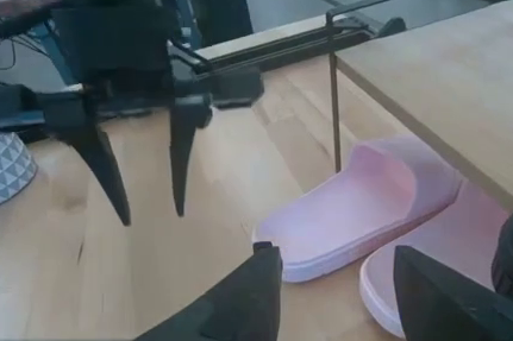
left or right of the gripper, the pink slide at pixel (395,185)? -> right
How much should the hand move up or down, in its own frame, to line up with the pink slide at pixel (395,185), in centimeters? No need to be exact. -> down by 6 cm
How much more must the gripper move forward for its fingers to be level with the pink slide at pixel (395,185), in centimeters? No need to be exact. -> roughly 27 cm
